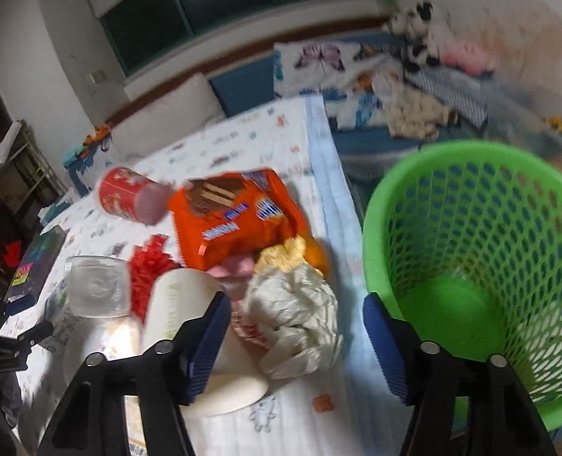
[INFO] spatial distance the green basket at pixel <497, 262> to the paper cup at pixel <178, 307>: 38 cm
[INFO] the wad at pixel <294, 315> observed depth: 12 cm
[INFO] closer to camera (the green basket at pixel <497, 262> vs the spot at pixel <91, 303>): the spot at pixel <91, 303>
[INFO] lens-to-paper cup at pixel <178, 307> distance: 13 cm
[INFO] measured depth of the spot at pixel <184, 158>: 44 cm
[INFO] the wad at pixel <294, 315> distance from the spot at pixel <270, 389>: 6 cm
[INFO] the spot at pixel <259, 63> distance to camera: 101 cm
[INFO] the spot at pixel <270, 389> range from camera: 13 cm
